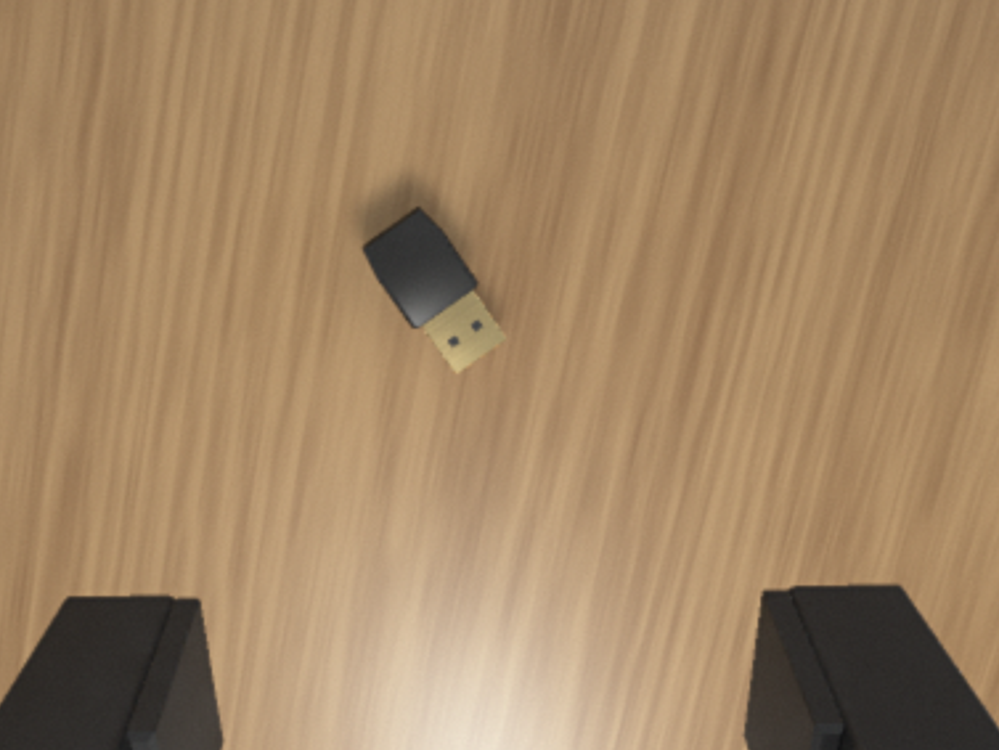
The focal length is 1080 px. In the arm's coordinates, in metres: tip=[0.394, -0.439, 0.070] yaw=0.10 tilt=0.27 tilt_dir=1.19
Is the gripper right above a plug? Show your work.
Plug: pixel (433, 287)
Going straight down, the gripper lands at: (396, 366)
Error right in the image ≈ 0.007 m
Error up in the image ≈ 0.017 m
Image right, in the arm's axes = (cos(yaw), sin(yaw)) = (cos(0.10), sin(0.10)) = (0.995, 0.100)
Image up, in the arm's axes = (-sin(yaw), cos(yaw)) = (-0.100, 0.995)
Move = error right · image right + error up · image up = 0.007 · (0.995, 0.100) + 0.017 · (-0.100, 0.995) = (0.005, 0.018) m
Target = tip + move = (0.394, -0.439) + (0.005, 0.018) = (0.399, -0.421) m
Distance to move = √(0.005² + 0.018²) = 0.019 m
Lined up (within 0.02 m)? 0.019 < 0.02, so yes
